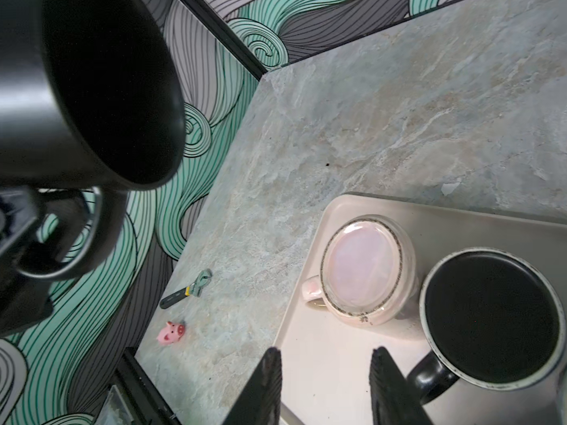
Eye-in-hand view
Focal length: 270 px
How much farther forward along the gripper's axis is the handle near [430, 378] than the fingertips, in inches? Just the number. 2
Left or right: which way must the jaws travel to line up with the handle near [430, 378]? right
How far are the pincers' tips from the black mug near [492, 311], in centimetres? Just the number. 13
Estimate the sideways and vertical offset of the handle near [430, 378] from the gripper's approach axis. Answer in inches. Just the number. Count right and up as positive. (3, -4)
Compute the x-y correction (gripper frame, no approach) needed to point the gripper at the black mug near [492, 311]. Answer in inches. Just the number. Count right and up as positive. (4, -2)
